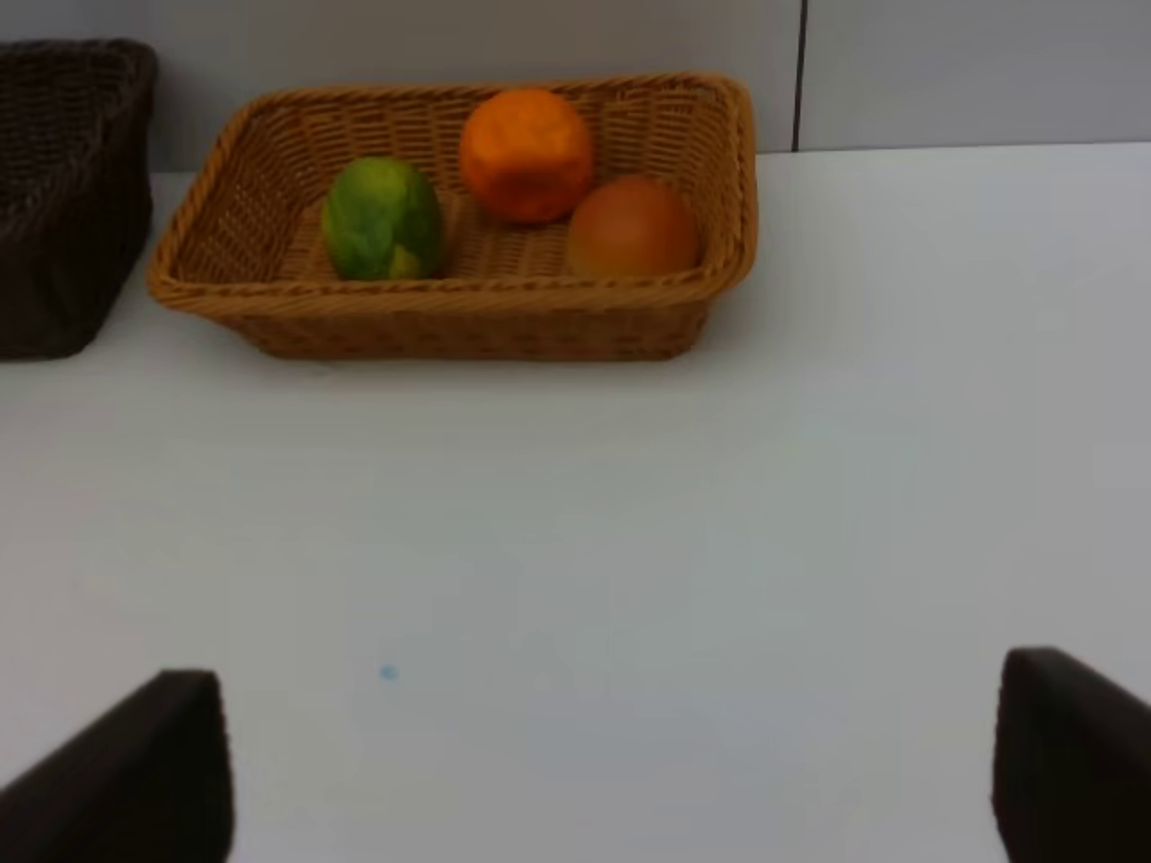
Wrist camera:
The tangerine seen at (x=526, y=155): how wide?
73mm
